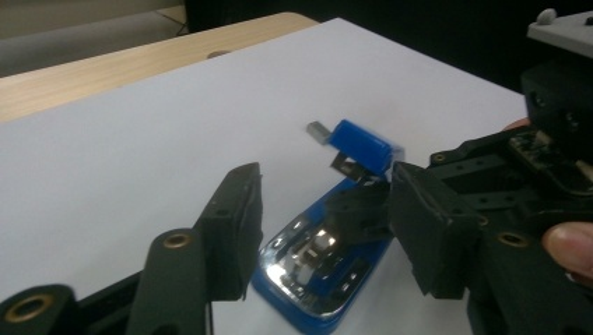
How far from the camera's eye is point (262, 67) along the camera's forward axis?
353 millimetres

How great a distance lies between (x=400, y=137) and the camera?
0.305m

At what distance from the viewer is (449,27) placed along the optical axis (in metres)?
0.593

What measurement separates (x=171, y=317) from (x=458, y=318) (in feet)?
0.608

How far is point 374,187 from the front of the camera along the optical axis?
156mm

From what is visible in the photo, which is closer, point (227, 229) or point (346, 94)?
point (227, 229)

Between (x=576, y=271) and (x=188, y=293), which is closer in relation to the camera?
(x=188, y=293)

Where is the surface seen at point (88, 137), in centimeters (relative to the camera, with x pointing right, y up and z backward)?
(-15.6, 2.3, -22.6)

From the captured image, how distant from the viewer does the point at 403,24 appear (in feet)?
2.147

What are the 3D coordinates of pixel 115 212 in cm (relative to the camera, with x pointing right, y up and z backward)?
(-11.2, -2.8, -18.7)

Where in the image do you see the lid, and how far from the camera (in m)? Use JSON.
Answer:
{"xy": [360, 145], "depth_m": 0.149}

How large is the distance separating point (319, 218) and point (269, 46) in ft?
0.947

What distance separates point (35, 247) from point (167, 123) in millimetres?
125

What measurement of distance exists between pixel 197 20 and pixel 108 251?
1.382m

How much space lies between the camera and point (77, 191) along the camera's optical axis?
193 mm

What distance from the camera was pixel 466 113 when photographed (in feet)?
1.207

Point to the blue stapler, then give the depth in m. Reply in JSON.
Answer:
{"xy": [329, 268], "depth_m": 0.158}

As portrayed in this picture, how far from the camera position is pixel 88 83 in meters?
0.306
